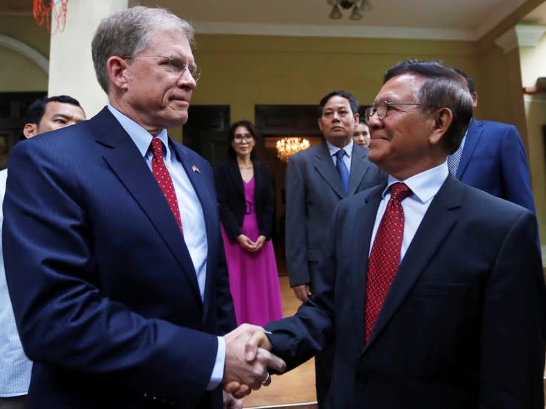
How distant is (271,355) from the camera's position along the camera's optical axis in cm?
110

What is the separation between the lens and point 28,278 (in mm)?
827

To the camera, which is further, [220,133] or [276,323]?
[220,133]

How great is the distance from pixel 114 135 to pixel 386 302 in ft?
2.59

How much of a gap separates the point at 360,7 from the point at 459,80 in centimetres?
457

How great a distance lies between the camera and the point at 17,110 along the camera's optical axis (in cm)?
581

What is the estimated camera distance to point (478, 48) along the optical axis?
23.0 ft

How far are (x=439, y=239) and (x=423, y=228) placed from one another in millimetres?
49

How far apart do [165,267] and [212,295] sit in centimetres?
24

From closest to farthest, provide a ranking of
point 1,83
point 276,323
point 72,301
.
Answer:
point 72,301
point 276,323
point 1,83

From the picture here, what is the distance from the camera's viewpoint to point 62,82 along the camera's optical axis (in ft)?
9.73

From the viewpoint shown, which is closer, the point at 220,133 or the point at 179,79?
the point at 179,79

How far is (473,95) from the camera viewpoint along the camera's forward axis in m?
1.96

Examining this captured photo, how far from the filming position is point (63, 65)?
9.82 ft

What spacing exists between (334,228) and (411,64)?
0.53 metres

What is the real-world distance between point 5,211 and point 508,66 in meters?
7.23

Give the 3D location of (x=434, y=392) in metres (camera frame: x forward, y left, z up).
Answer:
(0.95, -0.37, -0.43)

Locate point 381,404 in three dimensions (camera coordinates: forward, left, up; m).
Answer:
(0.99, -0.26, -0.48)

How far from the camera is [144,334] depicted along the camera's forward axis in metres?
0.86

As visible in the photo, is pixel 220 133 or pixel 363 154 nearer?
pixel 363 154

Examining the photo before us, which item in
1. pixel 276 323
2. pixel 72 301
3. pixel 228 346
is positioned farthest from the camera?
pixel 276 323

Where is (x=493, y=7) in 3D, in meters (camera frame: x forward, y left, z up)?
(6.27, -3.34, 2.99)

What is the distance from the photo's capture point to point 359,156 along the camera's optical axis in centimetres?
243
